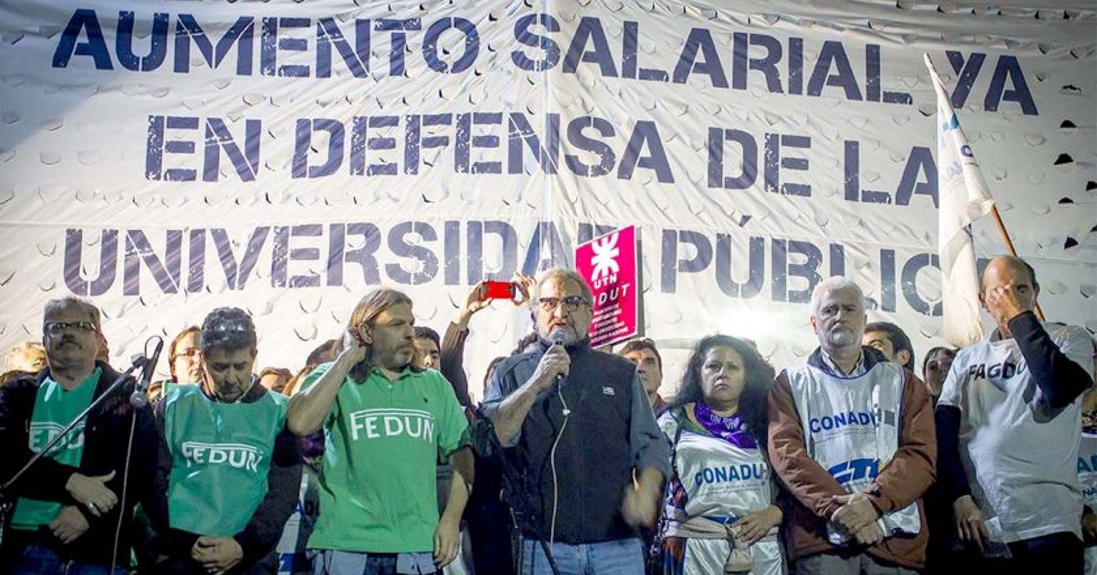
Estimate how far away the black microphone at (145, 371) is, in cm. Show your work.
Edge pixels: (154, 335), (133, 405)
Physical size parallel to the image plane: about 21.4 cm
Size in the image = sqrt((154 - 133)^2 + (405 - 335)^2) = 73 px
Focal length: about 1220 px
Depth = focal length * physical size / size in the image = 1220 * 21.4 / 73 = 357.6 cm
